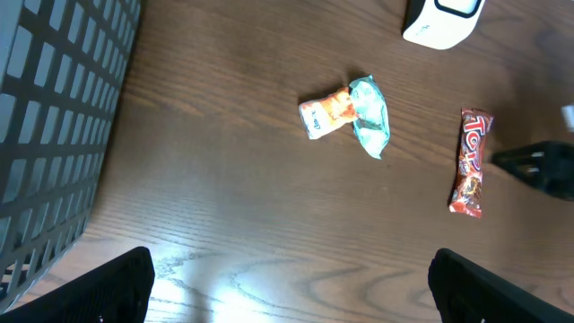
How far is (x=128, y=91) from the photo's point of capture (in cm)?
37.8

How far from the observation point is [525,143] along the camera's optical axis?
51.8 centimetres

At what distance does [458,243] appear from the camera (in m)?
0.492

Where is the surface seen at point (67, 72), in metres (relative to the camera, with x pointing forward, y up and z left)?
(0.202, 0.063, 0.155)

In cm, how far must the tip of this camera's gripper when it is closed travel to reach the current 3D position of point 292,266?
35.6

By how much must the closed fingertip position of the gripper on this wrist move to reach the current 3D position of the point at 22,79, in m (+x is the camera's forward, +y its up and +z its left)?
(0.064, 0.079, 0.146)

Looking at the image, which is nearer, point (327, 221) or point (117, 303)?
point (117, 303)

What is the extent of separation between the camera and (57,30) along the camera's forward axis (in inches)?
7.08

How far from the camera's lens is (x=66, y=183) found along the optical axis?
0.245m

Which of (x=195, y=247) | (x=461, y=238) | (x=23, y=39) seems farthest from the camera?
(x=461, y=238)

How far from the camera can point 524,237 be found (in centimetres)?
52.2

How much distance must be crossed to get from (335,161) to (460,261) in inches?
14.24

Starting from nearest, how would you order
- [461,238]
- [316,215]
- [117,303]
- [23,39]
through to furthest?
[117,303] < [23,39] < [316,215] < [461,238]

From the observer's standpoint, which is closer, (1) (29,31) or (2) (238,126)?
(1) (29,31)

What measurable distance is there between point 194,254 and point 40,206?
0.217 meters

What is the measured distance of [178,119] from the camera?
0.392 m

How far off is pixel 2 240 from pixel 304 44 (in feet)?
1.272

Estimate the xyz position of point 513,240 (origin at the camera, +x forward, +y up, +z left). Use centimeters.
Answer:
(51.7, -14.1, -40.3)

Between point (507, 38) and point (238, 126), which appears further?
point (507, 38)

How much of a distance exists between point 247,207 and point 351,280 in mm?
198

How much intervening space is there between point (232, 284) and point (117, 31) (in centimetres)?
33.9

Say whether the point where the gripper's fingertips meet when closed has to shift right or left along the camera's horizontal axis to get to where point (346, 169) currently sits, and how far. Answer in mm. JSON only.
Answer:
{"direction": "right", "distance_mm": 89}

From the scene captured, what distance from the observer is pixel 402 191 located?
0.466 meters

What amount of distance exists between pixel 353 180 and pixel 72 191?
350 mm

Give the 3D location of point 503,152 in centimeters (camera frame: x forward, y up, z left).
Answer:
(49.5, 1.7, -36.8)

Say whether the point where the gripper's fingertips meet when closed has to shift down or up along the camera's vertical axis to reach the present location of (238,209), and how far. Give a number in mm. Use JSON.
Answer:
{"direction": "down", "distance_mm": 33}

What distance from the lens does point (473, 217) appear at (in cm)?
49.7
